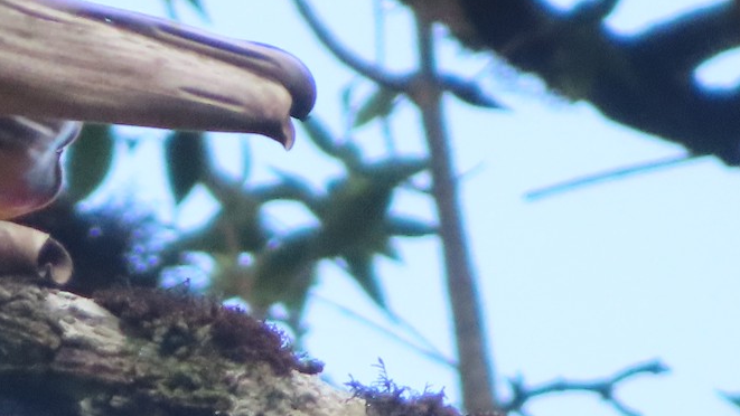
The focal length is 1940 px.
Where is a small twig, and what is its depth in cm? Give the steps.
Position in the image: (453, 237)
Edges: (419, 15), (483, 412)
Apparent size = sqrt((483 - 419)**2 + (412 - 15)**2) = 402 px
Real size ~ 17.8 cm
Distance from the camera = focal length * real size / apparent size = 1940 * 17.8 / 402 = 85.9 cm
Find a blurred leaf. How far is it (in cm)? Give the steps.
Position in the image: (87, 160)
Edges: (73, 202), (101, 124)
Apparent size = sqrt((101 - 73)**2 + (202 - 124)**2) = 83 px
Real size ~ 3.7 cm
Distance from the camera = focal length * real size / apparent size = 1940 * 3.7 / 83 = 86.5 cm
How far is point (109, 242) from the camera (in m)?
0.721
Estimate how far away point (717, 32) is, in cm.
96.1
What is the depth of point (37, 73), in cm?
58.6
